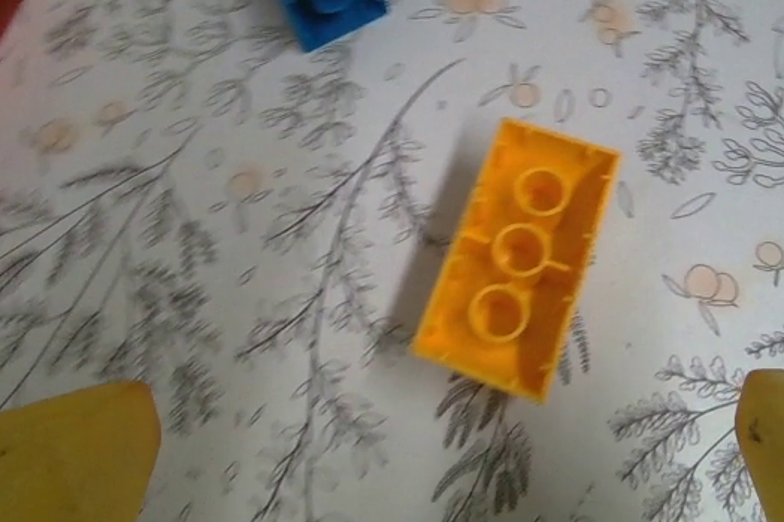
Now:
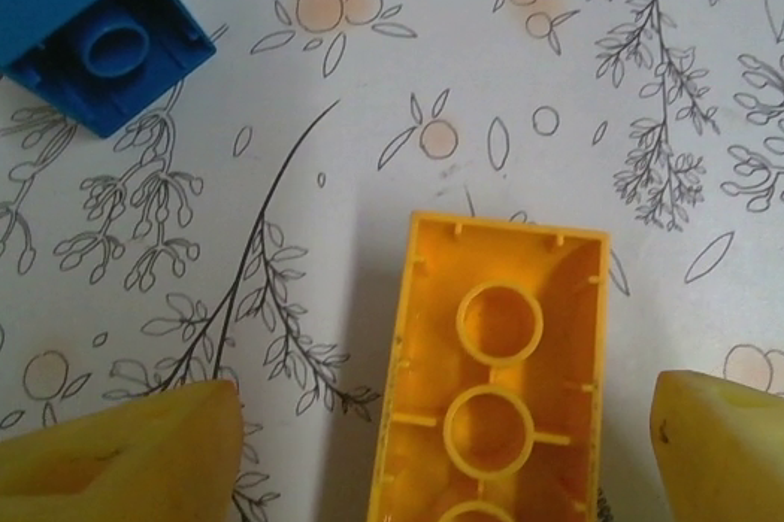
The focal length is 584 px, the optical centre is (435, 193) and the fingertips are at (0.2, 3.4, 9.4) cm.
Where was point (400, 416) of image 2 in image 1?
[468, 233]
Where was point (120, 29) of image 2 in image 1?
out of view
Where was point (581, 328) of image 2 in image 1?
[592, 205]
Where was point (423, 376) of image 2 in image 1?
[487, 215]
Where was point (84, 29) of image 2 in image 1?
out of view
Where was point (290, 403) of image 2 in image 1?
[392, 235]
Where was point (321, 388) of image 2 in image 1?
[415, 230]
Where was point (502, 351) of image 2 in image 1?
[540, 207]
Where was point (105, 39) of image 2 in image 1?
out of view
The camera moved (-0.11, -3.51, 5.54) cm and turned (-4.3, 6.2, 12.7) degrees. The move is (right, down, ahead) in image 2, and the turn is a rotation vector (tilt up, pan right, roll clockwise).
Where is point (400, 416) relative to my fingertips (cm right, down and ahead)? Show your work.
In image 1: (468, 233)
Lens distortion: small
Corrected for the turn = (468, 233) rotated by (4.3, -6.2, -12.7) degrees = (408, 188)
Shift in y = 188 - 416 = -228 px
Pixels from centre = 188 - 193 = -5 px
Depth = (focal length × move down - pixels from centre × move ahead) / shift = (584 × (-3.51) - (-5) × 5.54) / (-228) = (-2049.84 - (-27.7)) / (-228) = -2022.14 / (-228) = 8.9 cm
Right of the camera = (x - centre x) × depth / focal length = (400 - 435) × 8.9 / 584 = -0.5 cm
Down from the camera = (y - centre y) × depth / focal length = (416 - 193) × 8.9 / 584 = 3.4 cm
From the fingertips = (right, down, depth) - fingertips = (-0.5, 3.4, 8.9) - (0.2, 3.4, 9.4) = (-0.7, 0.0, -0.5) cm
If I closed now, would that point be between the fingertips? yes
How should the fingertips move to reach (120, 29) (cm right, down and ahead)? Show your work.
In image 1: out of view, so can't triangulate
Depth ≈ 11.1 cm
Right of the camera = (x - centre x) × depth / focal length = (120 - 435) × 11.1 / 584 = -6.0 cm
Down from the camera = (y - centre y) × depth / focal length = (29 - 193) × 11.1 / 584 = -3.1 cm
From the fingertips = (right, down, depth) - fingertips = (-6.0, -3.1, 11.1) - (0.2, 3.4, 9.4) = (-6.2, -6.5, 1.7) cm
If I closed now, would that point be between the fingertips? no
